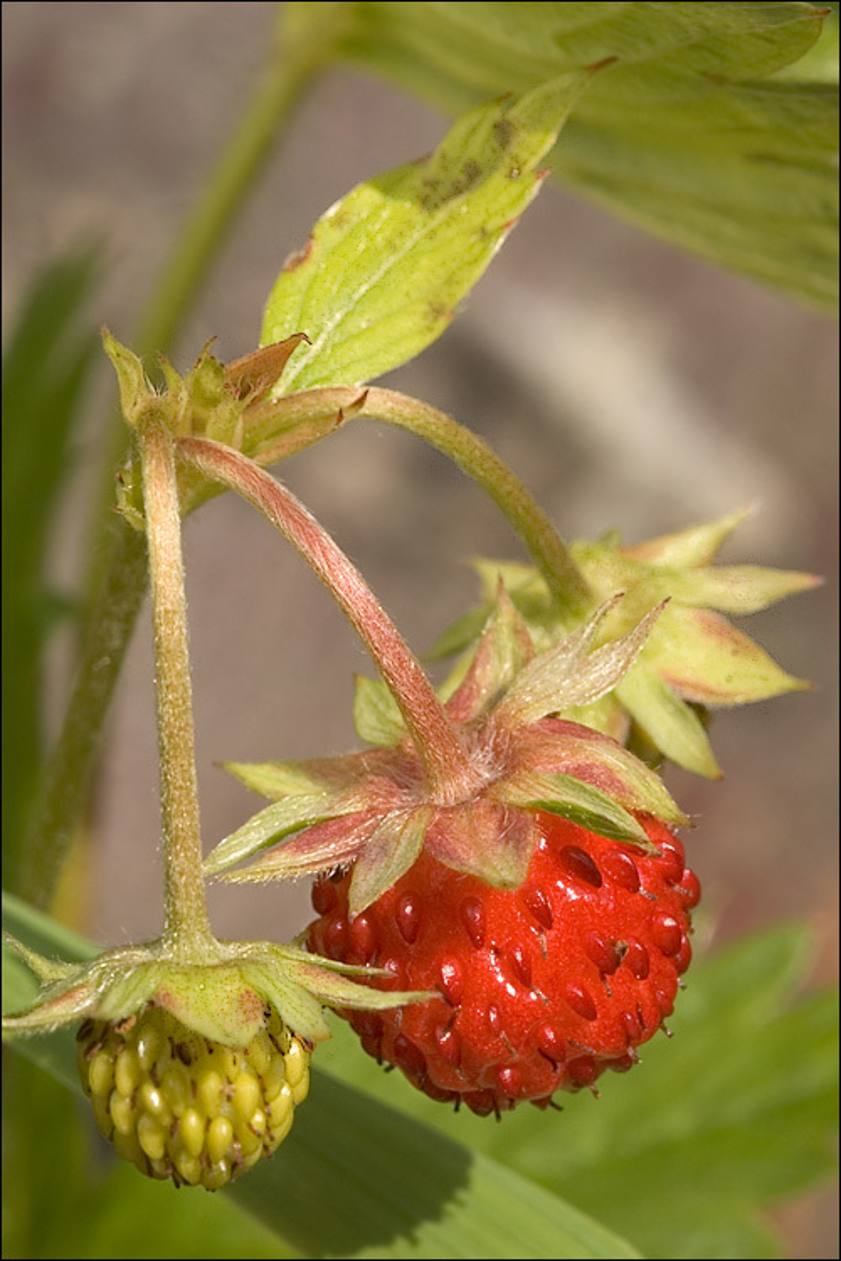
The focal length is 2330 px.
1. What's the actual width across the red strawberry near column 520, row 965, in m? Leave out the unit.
0.012
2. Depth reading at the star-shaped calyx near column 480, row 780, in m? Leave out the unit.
0.077
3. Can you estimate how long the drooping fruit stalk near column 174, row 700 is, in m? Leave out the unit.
0.017
